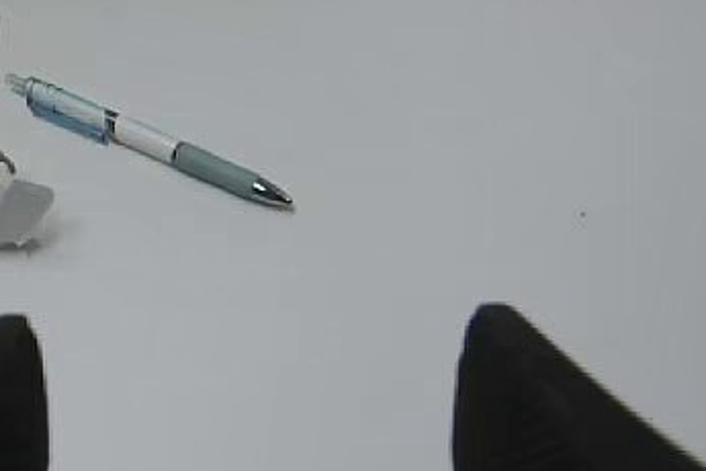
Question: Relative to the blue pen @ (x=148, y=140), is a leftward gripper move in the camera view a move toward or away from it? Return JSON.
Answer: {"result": "toward"}

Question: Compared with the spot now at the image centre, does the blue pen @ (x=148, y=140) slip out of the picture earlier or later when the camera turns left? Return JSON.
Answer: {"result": "later"}

